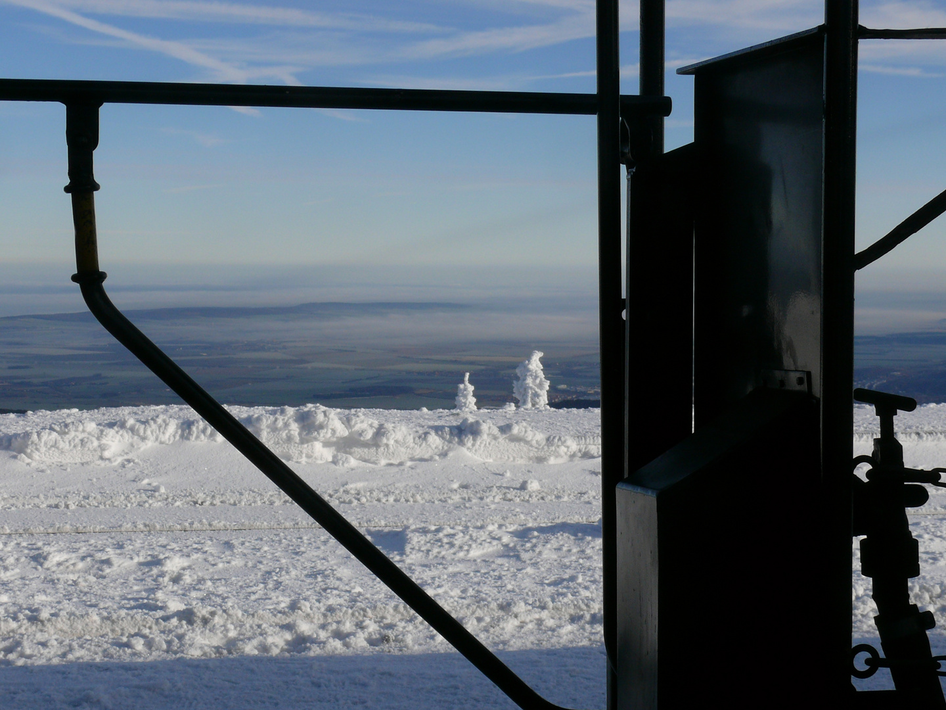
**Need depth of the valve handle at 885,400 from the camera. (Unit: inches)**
75.2 inches

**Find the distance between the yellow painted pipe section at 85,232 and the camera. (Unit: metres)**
1.807 metres

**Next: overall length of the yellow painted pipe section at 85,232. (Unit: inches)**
4.5 inches

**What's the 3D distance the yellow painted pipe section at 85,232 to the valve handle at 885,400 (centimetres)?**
119.9 centimetres

